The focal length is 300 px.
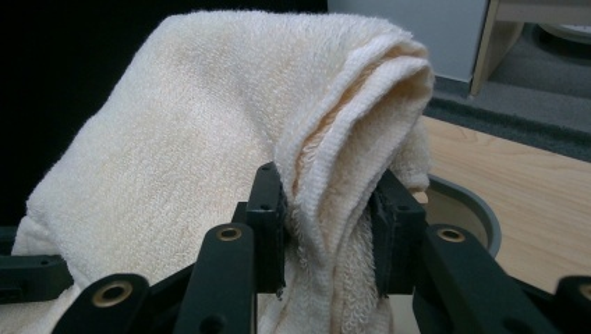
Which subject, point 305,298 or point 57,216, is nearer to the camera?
point 305,298

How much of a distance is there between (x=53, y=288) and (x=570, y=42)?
1.980 meters

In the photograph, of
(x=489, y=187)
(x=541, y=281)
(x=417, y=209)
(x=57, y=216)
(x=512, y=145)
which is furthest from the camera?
(x=512, y=145)

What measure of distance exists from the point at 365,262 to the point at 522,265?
24.4 centimetres

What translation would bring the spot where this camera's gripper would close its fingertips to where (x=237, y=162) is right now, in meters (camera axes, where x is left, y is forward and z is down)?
(0.032, 0.010, -0.008)

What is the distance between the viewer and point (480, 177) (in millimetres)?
320

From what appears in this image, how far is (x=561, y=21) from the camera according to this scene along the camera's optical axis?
0.983 metres

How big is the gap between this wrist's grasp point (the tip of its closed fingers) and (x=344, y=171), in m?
0.030

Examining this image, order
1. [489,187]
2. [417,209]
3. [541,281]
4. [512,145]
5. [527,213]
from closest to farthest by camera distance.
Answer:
[417,209], [541,281], [527,213], [489,187], [512,145]

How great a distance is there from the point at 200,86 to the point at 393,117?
96mm

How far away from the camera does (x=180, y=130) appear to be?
14.4cm

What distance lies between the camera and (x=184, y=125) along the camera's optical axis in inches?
5.66

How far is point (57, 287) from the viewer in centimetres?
13.8

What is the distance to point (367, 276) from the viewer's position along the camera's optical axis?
8.5 cm

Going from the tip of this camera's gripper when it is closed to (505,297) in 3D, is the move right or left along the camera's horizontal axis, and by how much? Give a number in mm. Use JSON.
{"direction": "right", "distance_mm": 27}

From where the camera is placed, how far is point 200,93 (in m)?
0.143

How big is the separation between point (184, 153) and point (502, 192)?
30.8cm

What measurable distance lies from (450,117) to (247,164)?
1383mm

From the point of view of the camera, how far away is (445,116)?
1.310 m

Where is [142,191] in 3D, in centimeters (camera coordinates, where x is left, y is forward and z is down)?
(6.8, 13.6, 1.1)

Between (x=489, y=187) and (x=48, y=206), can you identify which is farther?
(x=489, y=187)

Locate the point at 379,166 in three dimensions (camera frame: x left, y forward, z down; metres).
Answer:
(-0.024, 0.085, 0.000)

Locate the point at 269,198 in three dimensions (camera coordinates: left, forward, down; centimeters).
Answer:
(0.7, 7.9, 0.8)

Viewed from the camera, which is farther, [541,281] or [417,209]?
[541,281]

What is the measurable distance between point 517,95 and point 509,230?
49.31 inches

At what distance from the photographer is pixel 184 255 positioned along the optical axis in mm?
111

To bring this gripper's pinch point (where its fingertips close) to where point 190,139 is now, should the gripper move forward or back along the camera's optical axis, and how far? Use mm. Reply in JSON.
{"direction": "forward", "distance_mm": 27}
